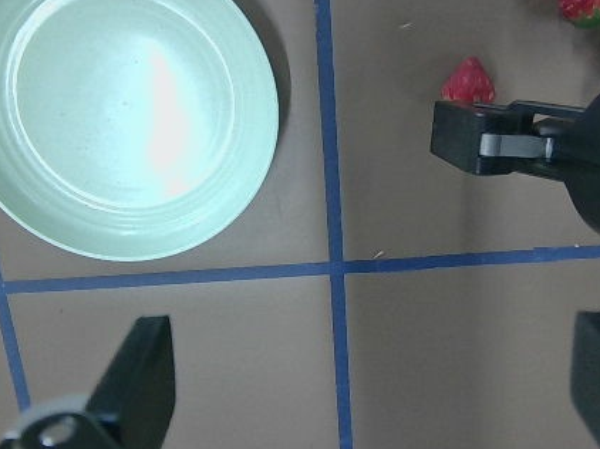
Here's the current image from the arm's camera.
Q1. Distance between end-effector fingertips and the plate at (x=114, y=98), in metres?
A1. 0.308 m

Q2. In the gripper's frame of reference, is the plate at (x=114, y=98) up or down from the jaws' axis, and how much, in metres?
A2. 0.026 m up

